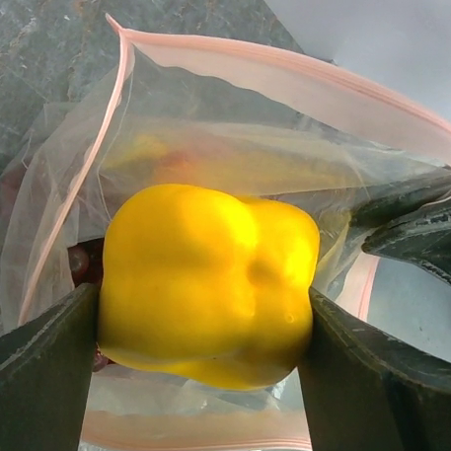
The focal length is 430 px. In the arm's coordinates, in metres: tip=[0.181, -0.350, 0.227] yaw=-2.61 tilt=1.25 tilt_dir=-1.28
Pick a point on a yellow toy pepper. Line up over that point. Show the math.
Yellow toy pepper: at (209, 282)
Spot straight below the gripper: (194, 291)
Offset right in the picture ≈ -0.019 m (measured parallel to the ground, though from here the point appears right of the landing spot)
Offset up in the picture ≈ -0.004 m
Picture right, in the arm's axes = (cos(yaw), sin(yaw)) = (cos(-2.61), sin(-2.61)) = (-0.862, -0.507)
Picture up, in the arm's axes = (-sin(yaw), cos(yaw)) = (0.507, -0.862)
Move = offset right × picture right + offset up × picture up = -0.019 × (-0.862, -0.507) + (-0.004) × (0.507, -0.862) = (0.014, 0.013) m
Target = tip + move = (0.181, -0.350) + (0.014, 0.013) = (0.195, -0.337) m
Distance to move = √(0.014² + 0.013²) = 0.019 m
Lined up before moving (within 0.02 m)? 0.019 < 0.02, so yes
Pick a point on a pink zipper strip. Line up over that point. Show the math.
Pink zipper strip: at (327, 84)
Spot straight below the gripper: (194, 291)
Offset right in the picture ≈ -0.005 m (measured parallel to the ground, though from here the point appears right of the landing spot)
Offset up in the picture ≈ 0.042 m
Picture right, in the arm's axes = (cos(yaw), sin(yaw)) = (cos(-2.61), sin(-2.61)) = (-0.862, -0.507)
Picture up, in the arm's axes = (-sin(yaw), cos(yaw)) = (0.507, -0.862)
Move = offset right × picture right + offset up × picture up = -0.005 × (-0.862, -0.507) + 0.042 × (0.507, -0.862) = (0.026, -0.034) m
Target = tip + move = (0.181, -0.350) + (0.026, -0.034) = (0.207, -0.384) m
Distance to move = √(0.026² + (-0.034)²) = 0.043 m
Lined up before moving (within 0.02 m)? 0.043 ≥ 0.02, so no
